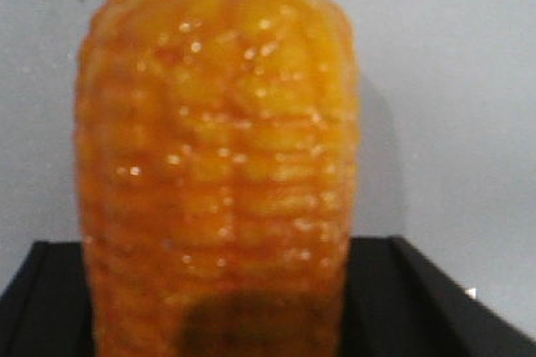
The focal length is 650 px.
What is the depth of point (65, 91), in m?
0.131
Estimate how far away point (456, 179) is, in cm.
12.7
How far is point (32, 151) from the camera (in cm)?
13.2
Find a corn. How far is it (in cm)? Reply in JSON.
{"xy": [217, 96], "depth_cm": 7.8}
